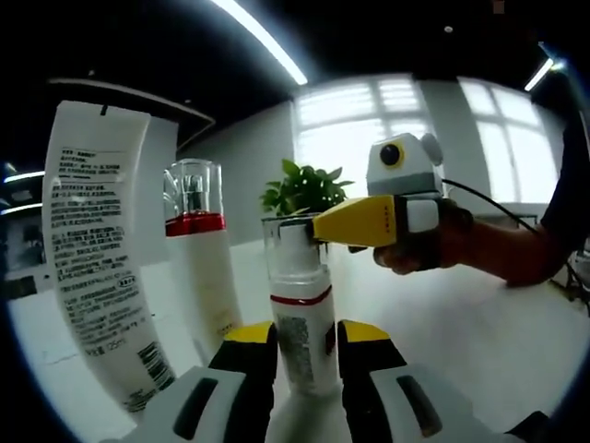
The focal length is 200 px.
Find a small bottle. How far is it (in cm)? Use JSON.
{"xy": [301, 300], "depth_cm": 8.8}
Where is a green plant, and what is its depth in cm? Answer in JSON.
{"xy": [306, 191], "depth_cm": 71.5}
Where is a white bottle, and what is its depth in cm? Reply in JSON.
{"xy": [197, 239], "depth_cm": 10.5}
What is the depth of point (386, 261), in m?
0.174
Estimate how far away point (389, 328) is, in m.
0.178
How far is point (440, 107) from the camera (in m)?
1.563
